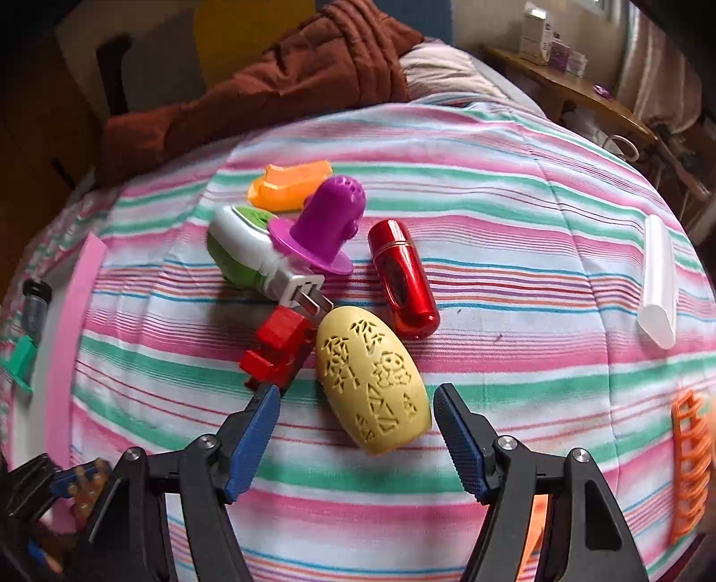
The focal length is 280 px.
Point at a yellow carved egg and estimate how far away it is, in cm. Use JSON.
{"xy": [369, 376], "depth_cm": 11.4}
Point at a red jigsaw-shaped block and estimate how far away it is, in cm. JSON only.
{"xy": [287, 336], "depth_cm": 12.2}
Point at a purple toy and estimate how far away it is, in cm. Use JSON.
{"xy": [331, 213], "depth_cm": 13.5}
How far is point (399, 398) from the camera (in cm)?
11.1
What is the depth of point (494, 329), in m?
0.145
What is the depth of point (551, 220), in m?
0.177
